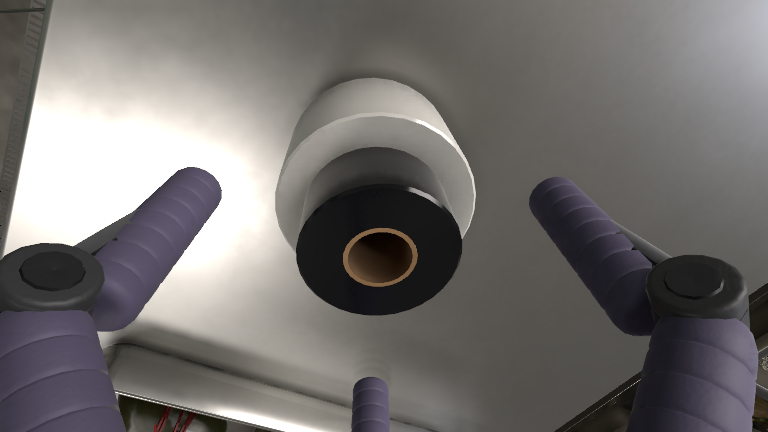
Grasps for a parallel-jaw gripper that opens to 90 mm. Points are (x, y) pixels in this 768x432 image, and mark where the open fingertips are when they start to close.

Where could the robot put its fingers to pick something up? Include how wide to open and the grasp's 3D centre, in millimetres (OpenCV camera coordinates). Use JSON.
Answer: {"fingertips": [[264, 208], [494, 181]], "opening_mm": 90, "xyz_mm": [-1, -8, 155]}

